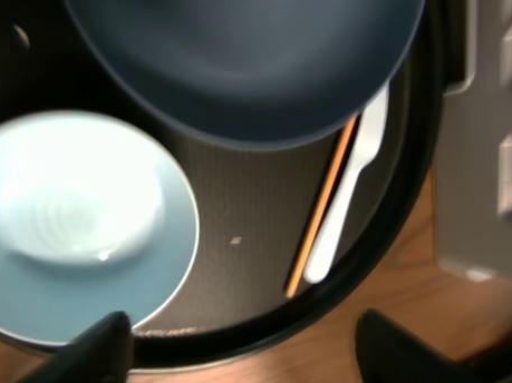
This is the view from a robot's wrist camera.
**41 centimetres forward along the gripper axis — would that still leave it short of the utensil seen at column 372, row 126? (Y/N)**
N

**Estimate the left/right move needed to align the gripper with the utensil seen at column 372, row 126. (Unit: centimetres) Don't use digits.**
right nine centimetres

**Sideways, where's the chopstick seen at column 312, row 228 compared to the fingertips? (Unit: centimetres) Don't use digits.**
right five centimetres

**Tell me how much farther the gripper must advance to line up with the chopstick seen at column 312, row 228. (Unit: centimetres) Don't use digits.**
sixteen centimetres

